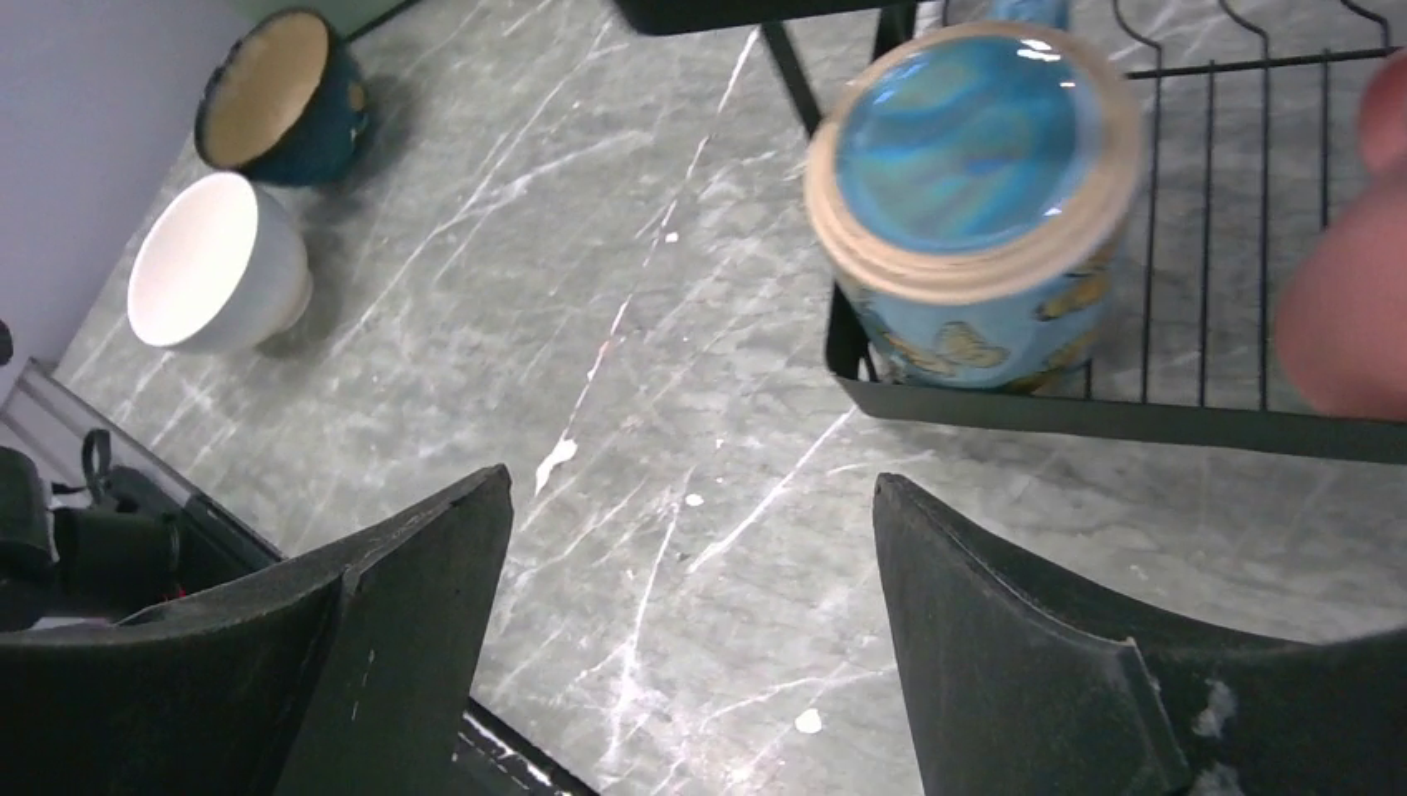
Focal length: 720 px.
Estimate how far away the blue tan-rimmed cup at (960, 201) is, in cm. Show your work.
Physical size ≈ 7.9 cm
Edge pixels: (805, 179), (1122, 225)
Apparent size = √((1122 - 805)² + (225 - 179)²) = 320 px
Distance from the camera = focal length · physical size / apparent size = 720 · 7.9 / 320 = 17.8 cm
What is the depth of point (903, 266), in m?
0.180
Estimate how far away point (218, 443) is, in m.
0.484
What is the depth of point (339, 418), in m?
0.445
